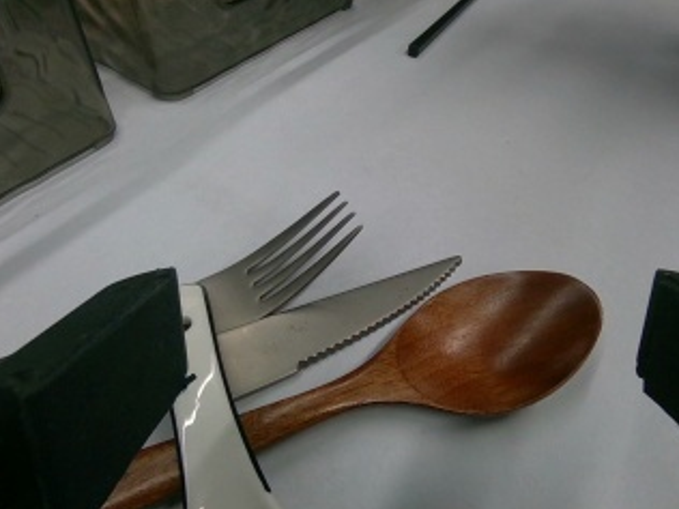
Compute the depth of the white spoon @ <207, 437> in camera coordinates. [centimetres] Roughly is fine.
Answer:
11 centimetres
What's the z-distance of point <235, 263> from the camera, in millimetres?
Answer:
160 millimetres
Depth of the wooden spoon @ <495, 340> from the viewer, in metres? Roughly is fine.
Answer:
0.14 metres
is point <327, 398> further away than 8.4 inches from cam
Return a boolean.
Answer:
False
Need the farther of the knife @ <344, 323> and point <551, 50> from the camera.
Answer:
Point <551, 50>
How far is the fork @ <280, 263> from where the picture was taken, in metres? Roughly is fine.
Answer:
0.16 metres
